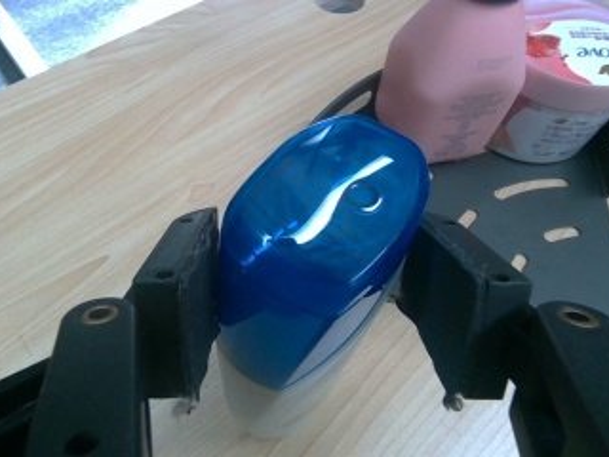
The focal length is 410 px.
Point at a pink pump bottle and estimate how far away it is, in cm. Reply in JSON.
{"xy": [453, 69], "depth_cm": 22.5}
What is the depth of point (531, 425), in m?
0.066
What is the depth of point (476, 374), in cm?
7.9
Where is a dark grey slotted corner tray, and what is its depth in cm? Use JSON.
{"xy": [575, 271], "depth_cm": 25.2}
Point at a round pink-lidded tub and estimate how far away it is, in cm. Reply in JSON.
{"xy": [592, 50], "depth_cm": 25.2}
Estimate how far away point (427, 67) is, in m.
0.232
